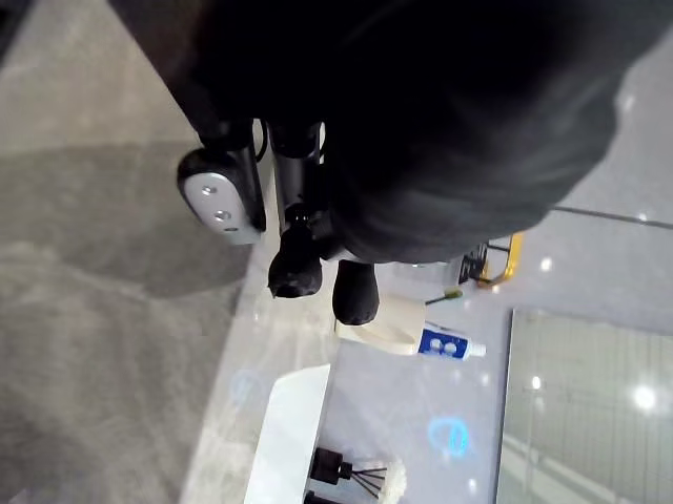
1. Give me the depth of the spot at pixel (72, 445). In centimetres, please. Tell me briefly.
The depth of the spot at pixel (72, 445) is 11.5 centimetres.
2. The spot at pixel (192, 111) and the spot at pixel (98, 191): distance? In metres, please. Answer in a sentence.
A string stretched from the spot at pixel (192, 111) to the spot at pixel (98, 191) would measure 0.073 metres.
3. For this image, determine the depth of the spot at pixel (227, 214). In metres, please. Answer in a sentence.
The spot at pixel (227, 214) is at a depth of 0.100 metres.
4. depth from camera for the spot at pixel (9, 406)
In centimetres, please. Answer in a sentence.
Along the camera's viewing axis, the spot at pixel (9, 406) is 10.1 centimetres out.
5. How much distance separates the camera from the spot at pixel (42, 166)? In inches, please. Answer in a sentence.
The spot at pixel (42, 166) has a depth from the camera of 4.3 inches.
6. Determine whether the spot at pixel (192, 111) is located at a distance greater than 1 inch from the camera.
Yes
